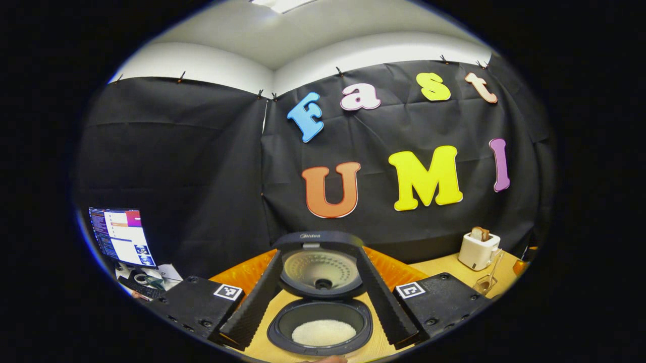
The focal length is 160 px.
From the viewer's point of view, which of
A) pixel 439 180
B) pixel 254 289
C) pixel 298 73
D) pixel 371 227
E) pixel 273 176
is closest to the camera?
pixel 254 289

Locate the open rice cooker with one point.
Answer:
(321, 308)

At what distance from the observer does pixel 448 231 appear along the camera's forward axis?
0.54 m

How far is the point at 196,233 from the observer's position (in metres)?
0.58

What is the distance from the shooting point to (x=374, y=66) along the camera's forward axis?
0.69 m

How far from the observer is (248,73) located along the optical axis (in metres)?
1.14

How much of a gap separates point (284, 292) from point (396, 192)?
0.70 meters

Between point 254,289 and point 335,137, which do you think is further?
point 335,137

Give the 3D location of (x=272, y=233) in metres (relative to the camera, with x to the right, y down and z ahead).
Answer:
(-0.297, 0.339, 0.894)

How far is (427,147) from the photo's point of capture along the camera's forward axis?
586 millimetres

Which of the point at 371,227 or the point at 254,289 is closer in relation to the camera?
the point at 254,289

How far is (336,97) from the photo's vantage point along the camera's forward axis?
81.4cm

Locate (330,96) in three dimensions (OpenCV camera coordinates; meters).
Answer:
(0.050, -0.599, 0.835)

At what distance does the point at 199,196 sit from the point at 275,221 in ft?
1.54

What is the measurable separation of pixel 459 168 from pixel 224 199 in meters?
1.15

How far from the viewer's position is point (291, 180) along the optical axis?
2.907 ft

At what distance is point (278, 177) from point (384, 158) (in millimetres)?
585

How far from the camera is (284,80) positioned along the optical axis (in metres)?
1.31
